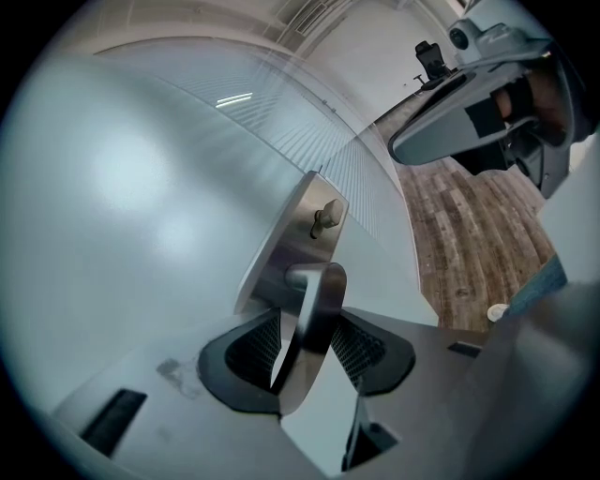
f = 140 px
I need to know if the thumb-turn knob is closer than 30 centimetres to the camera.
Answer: yes
